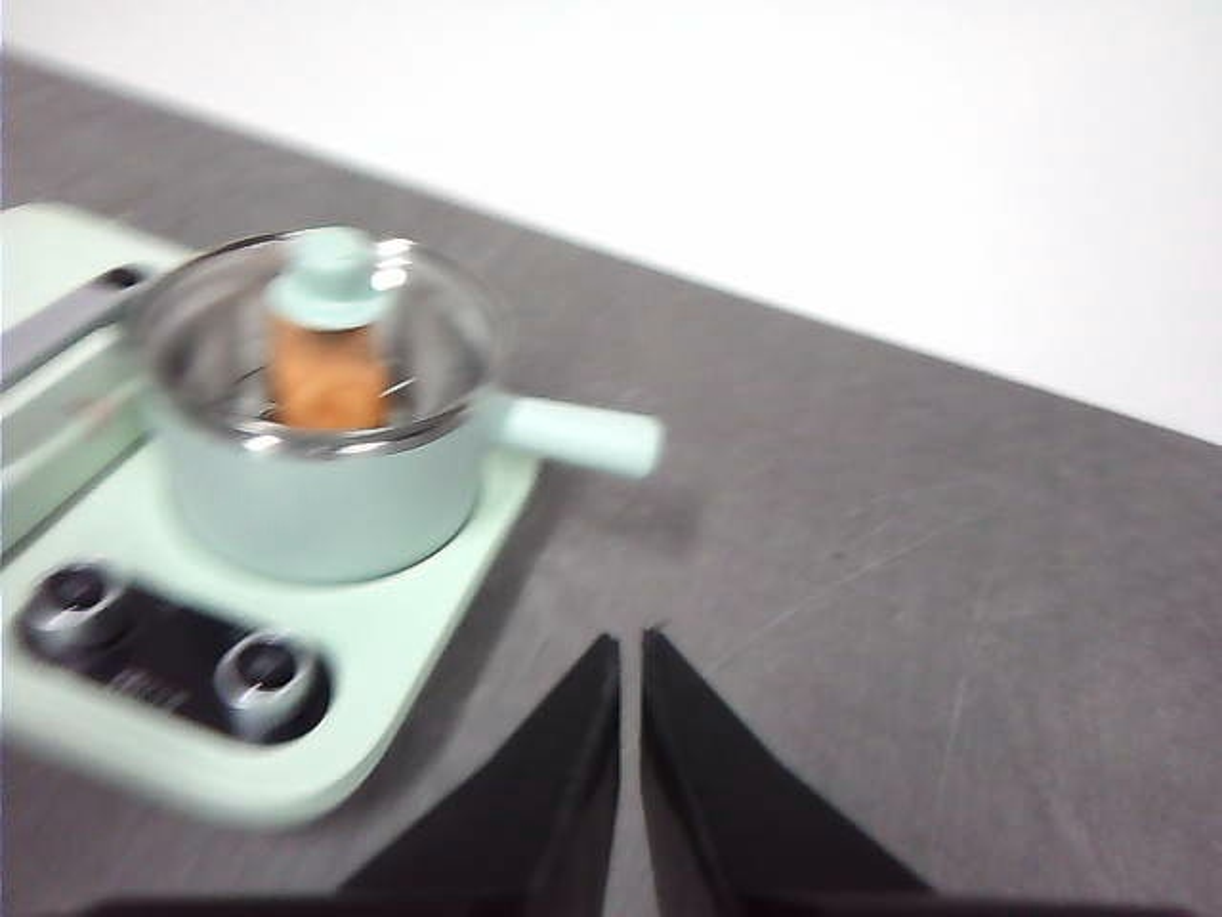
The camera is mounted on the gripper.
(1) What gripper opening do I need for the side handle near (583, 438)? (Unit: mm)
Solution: 29 mm.
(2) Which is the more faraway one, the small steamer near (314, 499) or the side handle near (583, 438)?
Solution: The side handle.
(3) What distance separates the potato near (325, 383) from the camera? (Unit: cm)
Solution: 38.6 cm.
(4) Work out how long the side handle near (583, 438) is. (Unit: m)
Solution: 0.084 m.
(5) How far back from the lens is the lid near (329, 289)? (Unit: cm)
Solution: 36.5 cm.
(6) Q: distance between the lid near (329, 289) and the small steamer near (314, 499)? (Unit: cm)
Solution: 8.9 cm.
